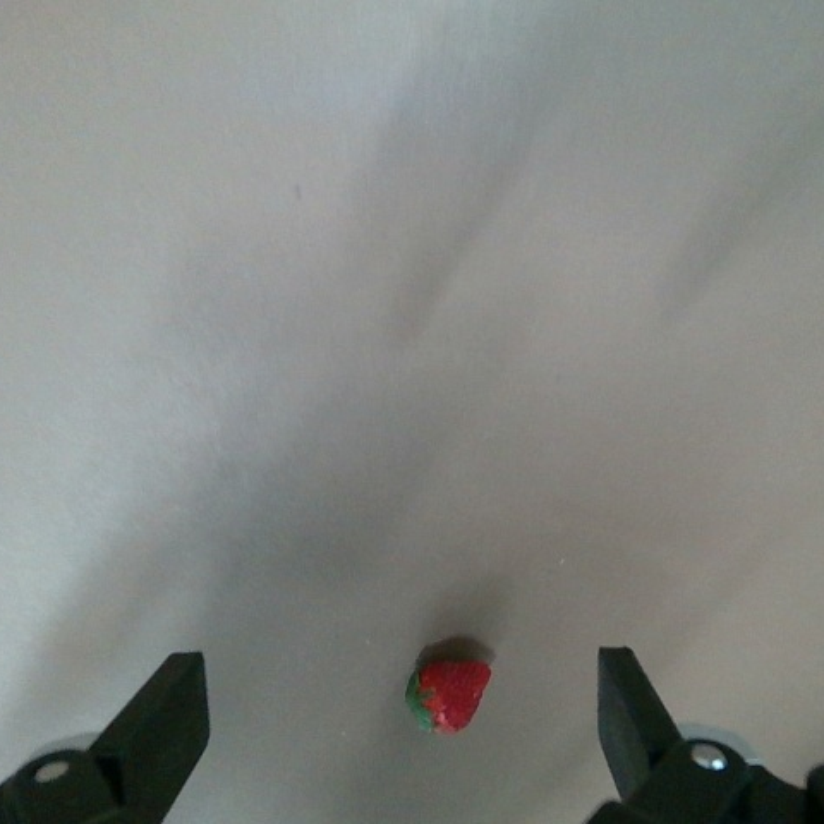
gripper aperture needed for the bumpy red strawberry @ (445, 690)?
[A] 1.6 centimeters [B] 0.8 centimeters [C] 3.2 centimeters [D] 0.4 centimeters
C
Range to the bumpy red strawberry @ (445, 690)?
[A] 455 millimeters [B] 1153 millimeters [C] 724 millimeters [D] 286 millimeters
D
